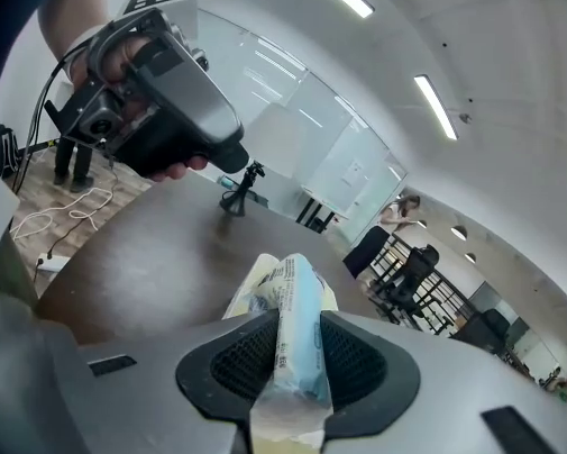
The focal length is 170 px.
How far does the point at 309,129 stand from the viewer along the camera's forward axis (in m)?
2.614

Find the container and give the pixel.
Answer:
(241, 291)

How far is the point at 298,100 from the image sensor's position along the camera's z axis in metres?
2.342

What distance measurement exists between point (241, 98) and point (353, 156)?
7.224 feet

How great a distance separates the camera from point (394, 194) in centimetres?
357.3

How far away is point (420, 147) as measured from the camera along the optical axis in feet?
9.845

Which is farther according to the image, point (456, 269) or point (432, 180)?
point (456, 269)

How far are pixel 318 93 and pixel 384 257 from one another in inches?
143.81

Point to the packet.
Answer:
(300, 316)

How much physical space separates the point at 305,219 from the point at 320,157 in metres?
1.204

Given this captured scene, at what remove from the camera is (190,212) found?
0.450 metres

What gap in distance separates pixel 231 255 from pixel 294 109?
280.6cm

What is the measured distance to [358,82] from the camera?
2.233 metres

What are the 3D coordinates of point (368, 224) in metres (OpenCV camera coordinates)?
(2.107, -0.070, 3.919)

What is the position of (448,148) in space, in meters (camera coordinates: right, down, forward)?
(3.829, -1.864, 2.756)

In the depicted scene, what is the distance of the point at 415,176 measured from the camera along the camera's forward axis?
10.960 feet

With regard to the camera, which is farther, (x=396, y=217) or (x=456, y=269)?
(x=456, y=269)

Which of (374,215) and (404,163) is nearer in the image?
(404,163)

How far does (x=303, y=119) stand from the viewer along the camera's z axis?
2515 mm
